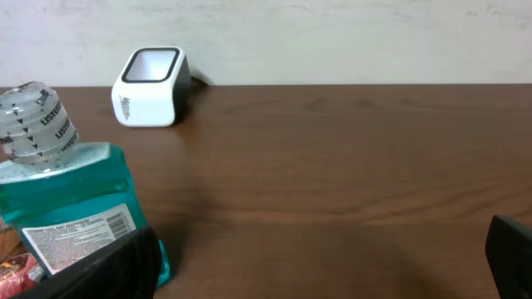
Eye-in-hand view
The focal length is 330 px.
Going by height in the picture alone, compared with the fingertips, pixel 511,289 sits lower.
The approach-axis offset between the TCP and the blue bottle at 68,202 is 8.8cm.
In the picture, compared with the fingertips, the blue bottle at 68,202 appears higher.
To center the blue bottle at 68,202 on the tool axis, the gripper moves 15.2cm left and 5.0cm down.
